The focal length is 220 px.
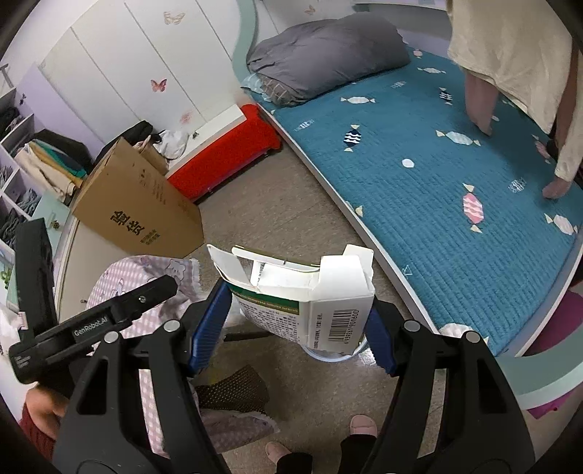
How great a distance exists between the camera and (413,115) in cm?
73.5

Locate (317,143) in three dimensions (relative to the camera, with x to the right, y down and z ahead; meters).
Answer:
(0.095, -0.320, 0.841)

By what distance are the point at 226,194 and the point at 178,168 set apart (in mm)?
399

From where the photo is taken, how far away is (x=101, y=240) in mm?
1000

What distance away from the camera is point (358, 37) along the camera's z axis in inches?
32.42

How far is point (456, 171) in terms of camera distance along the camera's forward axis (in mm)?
548

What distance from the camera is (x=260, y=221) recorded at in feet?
4.334

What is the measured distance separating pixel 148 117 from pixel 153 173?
0.516 m

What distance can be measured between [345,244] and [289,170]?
65.9 cm

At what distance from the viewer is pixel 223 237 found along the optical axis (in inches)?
53.82

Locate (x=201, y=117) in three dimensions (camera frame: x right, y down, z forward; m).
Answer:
(-0.693, -0.811, 1.470)

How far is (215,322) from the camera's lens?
0.290 feet

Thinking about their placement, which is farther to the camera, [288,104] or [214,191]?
[214,191]

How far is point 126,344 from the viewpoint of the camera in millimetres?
62

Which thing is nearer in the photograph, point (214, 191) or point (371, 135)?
point (371, 135)

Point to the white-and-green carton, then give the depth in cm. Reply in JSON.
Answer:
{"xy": [320, 302], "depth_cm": 9.5}

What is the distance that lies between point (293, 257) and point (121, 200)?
972mm

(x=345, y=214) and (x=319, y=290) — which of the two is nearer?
(x=319, y=290)
